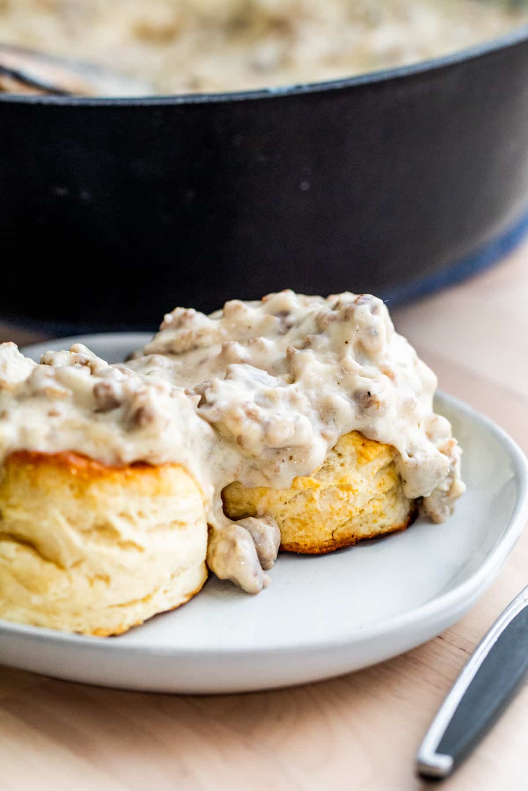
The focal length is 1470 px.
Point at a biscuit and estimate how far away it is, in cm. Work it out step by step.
Location: (332, 499)
Edges: (226, 515), (402, 485)
Apparent span = √((402 - 226)² + (515 - 485)²) = 179 px
Real span ≈ 5.7 cm
Distance from the camera = focal length × real span / apparent span = 1470 × 5.7 / 179 = 46.8 cm
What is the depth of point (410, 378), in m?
0.483
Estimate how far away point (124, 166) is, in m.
0.568
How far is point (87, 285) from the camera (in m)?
0.608
